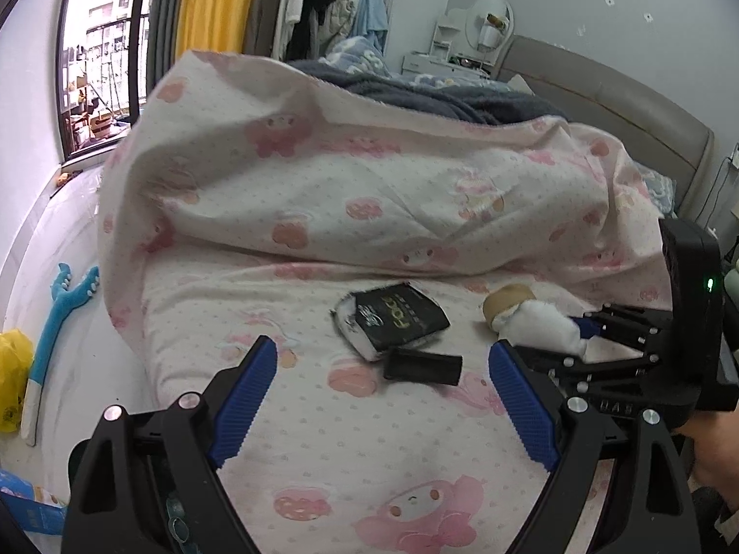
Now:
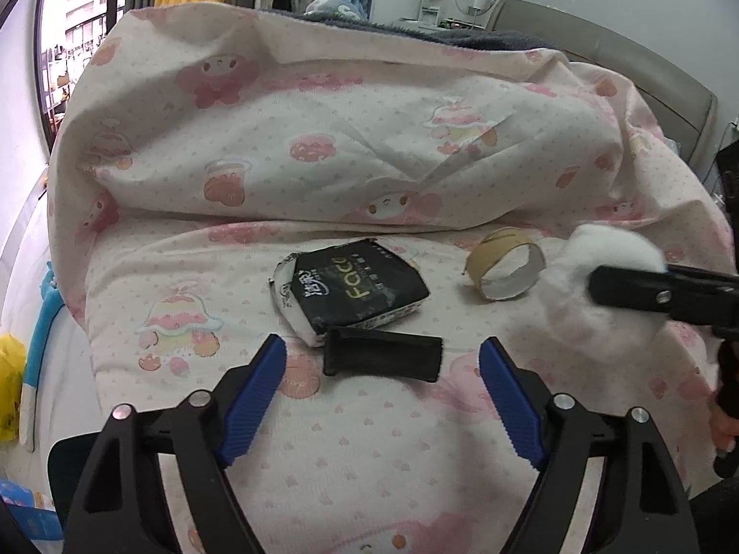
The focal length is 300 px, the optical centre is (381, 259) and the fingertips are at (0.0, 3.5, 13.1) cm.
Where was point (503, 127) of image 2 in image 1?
[509, 195]
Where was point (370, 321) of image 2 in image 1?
[410, 344]
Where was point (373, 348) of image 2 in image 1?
[415, 363]
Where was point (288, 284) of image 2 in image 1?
[353, 315]
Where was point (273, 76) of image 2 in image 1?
[323, 134]
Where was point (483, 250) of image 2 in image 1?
[496, 298]
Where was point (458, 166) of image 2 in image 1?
[472, 228]
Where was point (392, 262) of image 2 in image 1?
[423, 301]
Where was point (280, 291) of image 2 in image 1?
[345, 320]
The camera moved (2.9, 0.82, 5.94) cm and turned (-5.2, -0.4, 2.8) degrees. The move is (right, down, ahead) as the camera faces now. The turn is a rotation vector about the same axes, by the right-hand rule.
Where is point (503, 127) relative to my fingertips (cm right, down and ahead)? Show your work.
Same point in image 1: (509, 195)
Lens distortion: too large to triangulate
Depth by eye ≈ 19.5 cm
Right of the camera ≈ 9.1 cm
Down from the camera ≈ -9.9 cm
Offset = (right, down, depth) - fingertips = (9.1, -9.9, 19.5) - (0.0, 3.5, 13.1) = (9.1, -13.4, 6.4) cm
Between the fingers? no
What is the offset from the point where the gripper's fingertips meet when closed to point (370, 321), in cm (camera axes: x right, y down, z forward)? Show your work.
Same point in image 1: (410, 344)
Lens distortion: small
Corrected for the turn = (410, 344) rotated by (5.2, 0.4, -2.8) degrees = (415, 314)
Parallax in x = 415 - 370 = 45 px
Pixels from centre = 415 - 381 = 34 px
Depth = (focal length · move right - pixels from centre · move ahead) / parallax = (300 · 2.9 - 34 · 5.94) / 45 = (870 - 201.96) / 45 = 668.04 / 45 = 14.8 cm
Right of the camera = (x - centre x) · depth / focal length = (370 - 381) · 14.8 / 300 = -0.5 cm
Down from the camera = (y - centre y) · depth / focal length = (321 - 259) · 14.8 / 300 = 3.1 cm
Offset = (right, down, depth) - fingertips = (-0.5, 3.1, 14.8) - (0.0, 3.5, 13.1) = (-0.5, -0.4, 1.7) cm
Between the fingers? no
